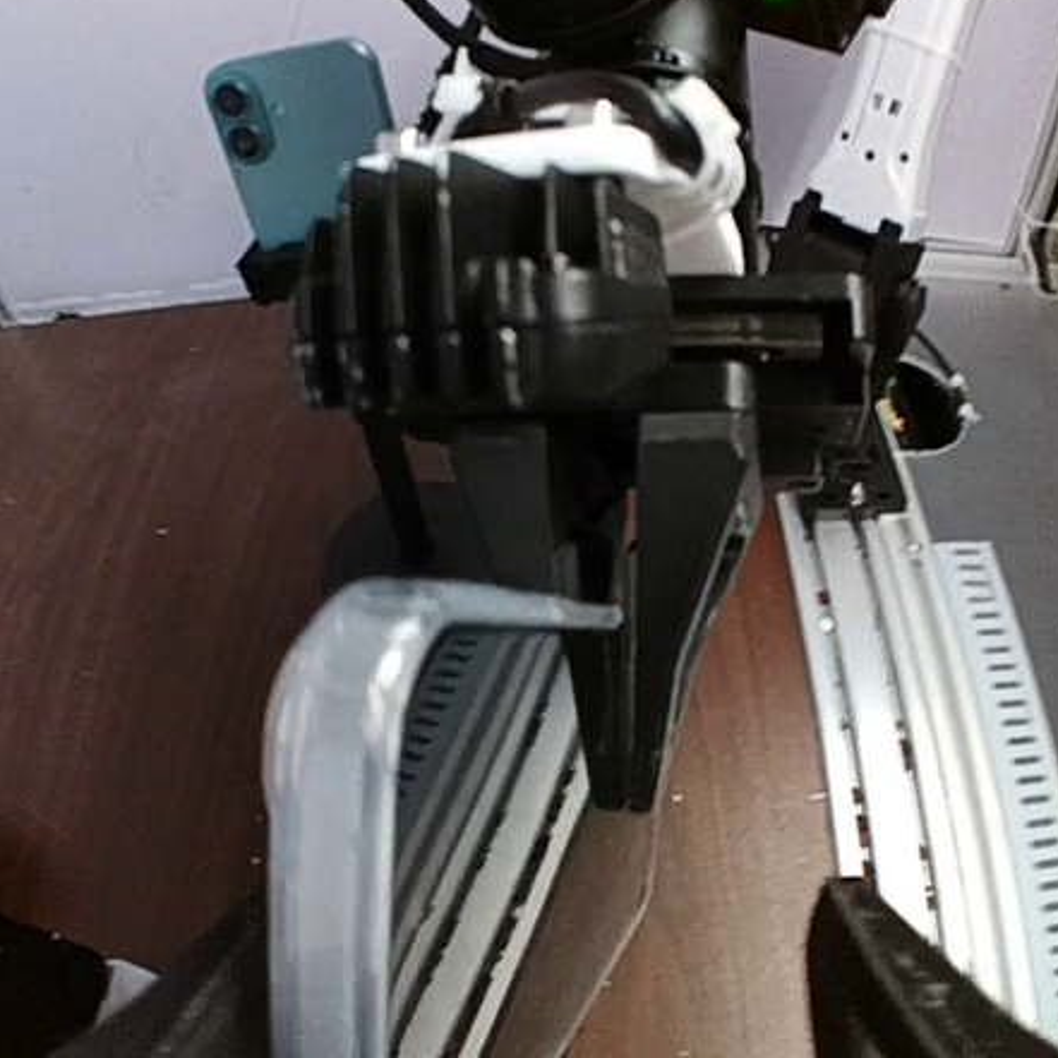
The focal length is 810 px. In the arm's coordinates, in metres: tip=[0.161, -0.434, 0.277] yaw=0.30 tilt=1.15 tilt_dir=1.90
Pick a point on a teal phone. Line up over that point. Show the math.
Teal phone: pixel (298, 111)
Going straight down, the gripper lands at: (599, 1044)
Error right in the picture ≈ -0.096 m
Error up in the picture ≈ 0.254 m
Picture right, in the arm's axes = (cos(yaw), sin(yaw)) = (cos(0.30), sin(0.30)) = (0.955, 0.296)
Picture up, in the arm's axes = (-sin(yaw), cos(yaw)) = (-0.296, 0.955)
Move = error right × picture right + error up × picture up = -0.096 × (0.955, 0.296) + 0.254 × (-0.296, 0.955) = (-0.167, 0.214) m
Target = tip + move = (0.161, -0.434) + (-0.167, 0.214) = (-0.006, -0.220) m
Length of the move = √((-0.167)² + 0.214²) = 0.271 m
Lined up before moving (within 0.02 m)? 0.271 ≥ 0.02, so no
